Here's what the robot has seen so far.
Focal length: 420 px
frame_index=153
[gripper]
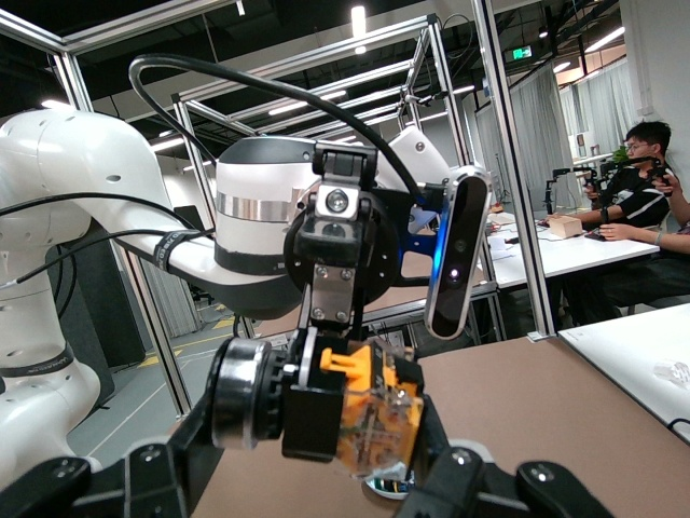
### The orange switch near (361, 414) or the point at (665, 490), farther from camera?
the point at (665, 490)

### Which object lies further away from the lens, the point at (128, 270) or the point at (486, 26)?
the point at (128, 270)

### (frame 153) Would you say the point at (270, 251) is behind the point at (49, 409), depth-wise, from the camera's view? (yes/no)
no

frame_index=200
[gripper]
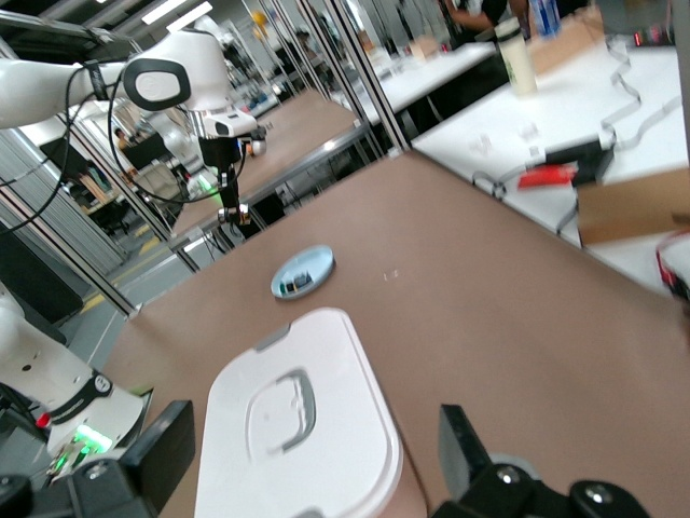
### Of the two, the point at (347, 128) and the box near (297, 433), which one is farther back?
the point at (347, 128)

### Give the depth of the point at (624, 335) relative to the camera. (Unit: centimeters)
52.7 cm

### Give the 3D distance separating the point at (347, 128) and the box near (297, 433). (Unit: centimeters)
186.3 cm

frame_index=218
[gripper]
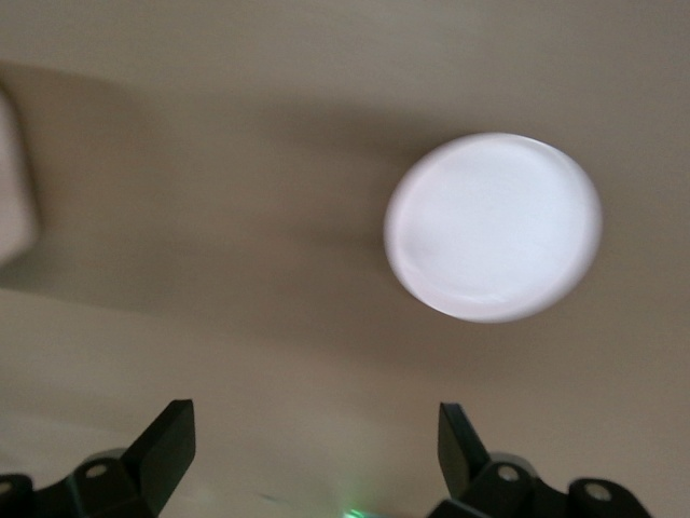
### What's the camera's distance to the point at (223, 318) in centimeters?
48.6 cm

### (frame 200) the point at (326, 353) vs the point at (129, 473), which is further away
the point at (326, 353)

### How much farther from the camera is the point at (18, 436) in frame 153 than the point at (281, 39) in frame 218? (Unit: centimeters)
18.6 cm

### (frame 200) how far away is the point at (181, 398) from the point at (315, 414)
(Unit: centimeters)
58.2 cm

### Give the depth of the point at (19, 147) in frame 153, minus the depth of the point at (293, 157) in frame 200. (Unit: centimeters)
-177.3 cm

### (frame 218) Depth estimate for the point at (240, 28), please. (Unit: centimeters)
35.6 cm

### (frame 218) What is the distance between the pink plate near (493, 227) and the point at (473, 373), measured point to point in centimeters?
18.1 cm

